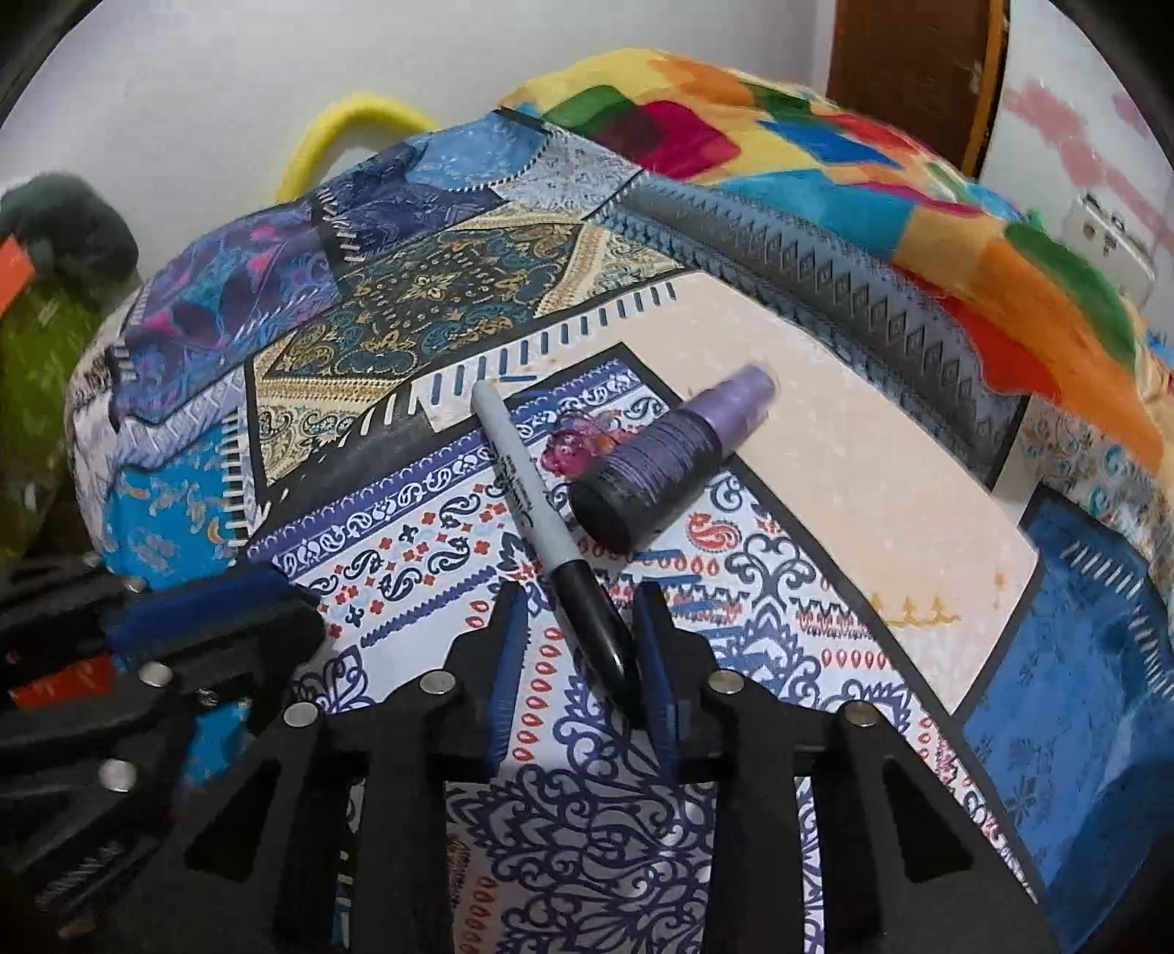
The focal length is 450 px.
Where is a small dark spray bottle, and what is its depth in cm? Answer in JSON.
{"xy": [633, 492], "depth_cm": 12.6}
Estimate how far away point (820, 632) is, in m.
0.12
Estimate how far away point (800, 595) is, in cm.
13.2
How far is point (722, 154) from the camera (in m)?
0.36
